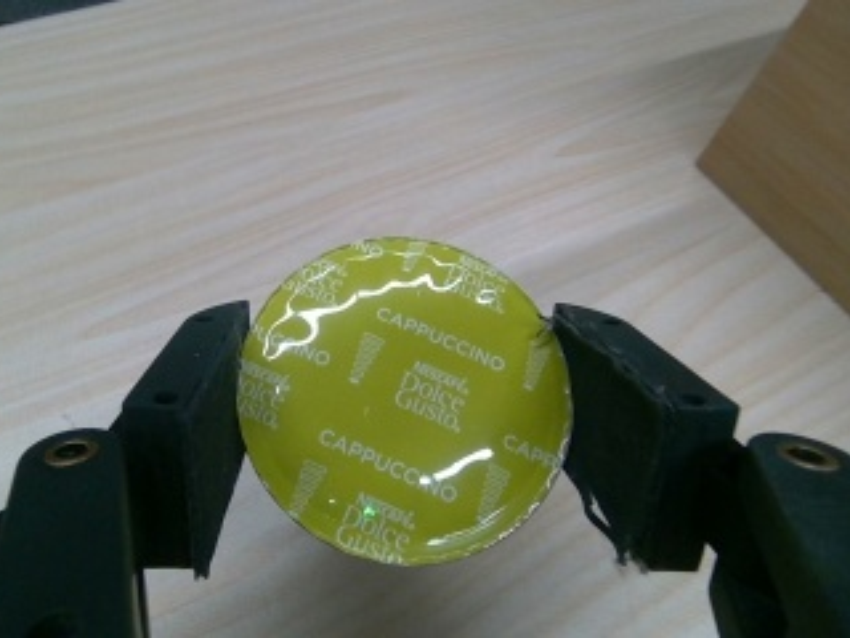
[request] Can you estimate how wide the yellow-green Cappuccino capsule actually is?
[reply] around 0.046 m
